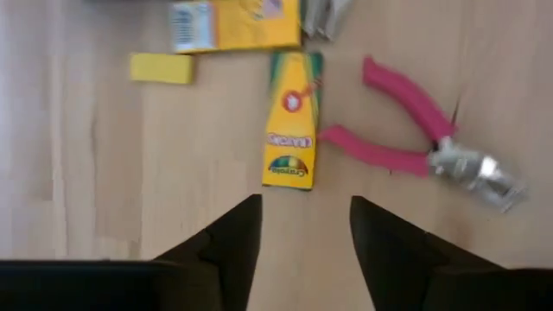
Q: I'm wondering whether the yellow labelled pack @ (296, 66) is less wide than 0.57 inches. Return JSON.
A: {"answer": false}
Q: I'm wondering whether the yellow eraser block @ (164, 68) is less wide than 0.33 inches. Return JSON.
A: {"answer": false}
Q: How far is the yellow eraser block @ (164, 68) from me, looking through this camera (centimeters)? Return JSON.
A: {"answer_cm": 21.7}
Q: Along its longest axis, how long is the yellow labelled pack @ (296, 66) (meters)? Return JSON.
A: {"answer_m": 0.096}
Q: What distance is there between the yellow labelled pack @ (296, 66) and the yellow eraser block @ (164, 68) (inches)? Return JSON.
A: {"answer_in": 4.1}
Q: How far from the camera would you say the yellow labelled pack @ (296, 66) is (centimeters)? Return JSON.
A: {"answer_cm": 19.6}
